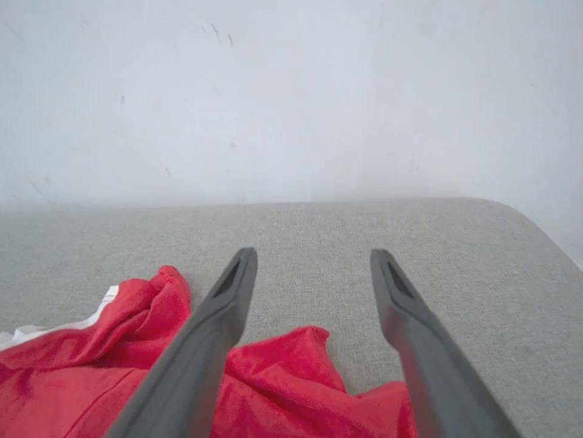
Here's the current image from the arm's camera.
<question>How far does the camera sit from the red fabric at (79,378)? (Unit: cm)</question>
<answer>20.1 centimetres</answer>
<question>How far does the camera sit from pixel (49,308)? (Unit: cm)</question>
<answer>29.1 centimetres</answer>
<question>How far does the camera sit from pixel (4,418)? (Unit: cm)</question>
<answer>18.8 centimetres</answer>
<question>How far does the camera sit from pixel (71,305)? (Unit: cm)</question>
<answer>29.4 centimetres</answer>
